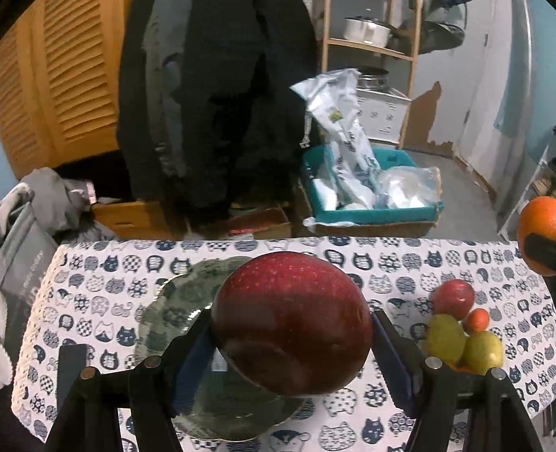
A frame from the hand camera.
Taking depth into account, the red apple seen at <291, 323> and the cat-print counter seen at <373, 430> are 26 cm apart.
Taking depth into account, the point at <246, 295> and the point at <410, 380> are 6 cm apart.
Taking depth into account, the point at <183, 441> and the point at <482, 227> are 153 cm apart.
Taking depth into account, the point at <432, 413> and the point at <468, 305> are 36 cm apart.
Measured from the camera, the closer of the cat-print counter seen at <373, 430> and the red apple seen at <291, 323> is the red apple.
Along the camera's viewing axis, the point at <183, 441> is 20 cm out.
